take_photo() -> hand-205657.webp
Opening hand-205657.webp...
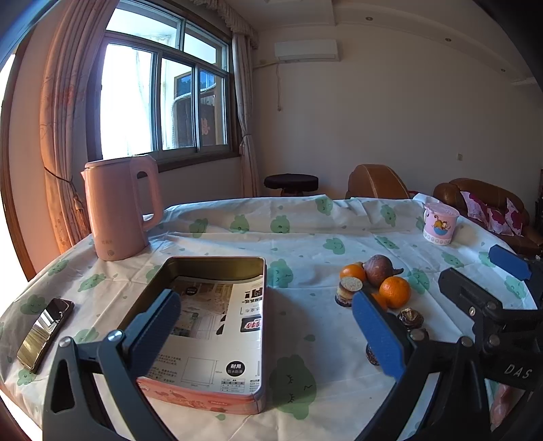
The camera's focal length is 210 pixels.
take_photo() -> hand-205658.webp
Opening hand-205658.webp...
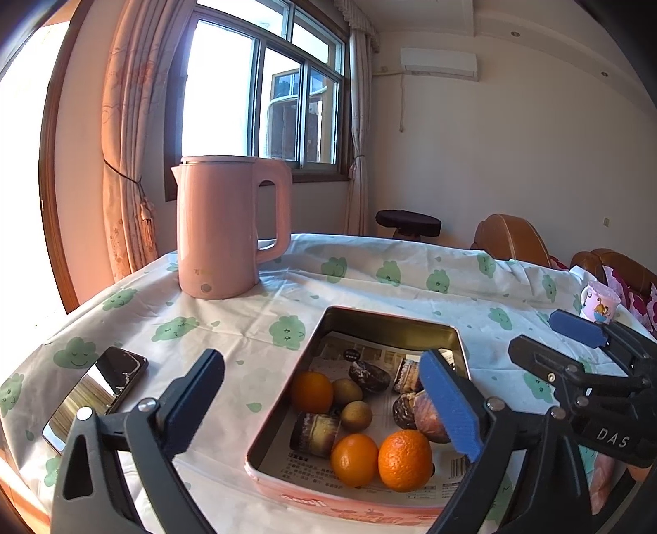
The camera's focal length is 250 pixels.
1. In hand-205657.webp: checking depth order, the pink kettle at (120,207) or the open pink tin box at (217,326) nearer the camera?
The open pink tin box, I think.
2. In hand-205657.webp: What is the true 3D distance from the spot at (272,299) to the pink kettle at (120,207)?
roughly 35.2 centimeters
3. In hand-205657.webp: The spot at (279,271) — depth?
That's 33.2 centimeters.
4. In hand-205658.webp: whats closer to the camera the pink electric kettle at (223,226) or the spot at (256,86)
The closer one is the pink electric kettle at (223,226).
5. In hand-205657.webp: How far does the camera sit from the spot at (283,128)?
It's roughly 238.4 centimeters from the lens.
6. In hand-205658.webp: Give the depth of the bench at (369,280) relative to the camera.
42.4 centimeters or so.
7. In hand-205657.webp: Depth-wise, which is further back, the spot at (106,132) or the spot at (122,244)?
The spot at (106,132) sits farther back.
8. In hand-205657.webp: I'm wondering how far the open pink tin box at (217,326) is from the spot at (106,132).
My estimate is 133.4 centimeters.
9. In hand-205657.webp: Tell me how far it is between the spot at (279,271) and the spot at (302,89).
About 259.7 centimeters, straight-line.
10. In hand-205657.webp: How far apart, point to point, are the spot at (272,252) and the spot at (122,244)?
Roughly 32.2 centimeters in a straight line.
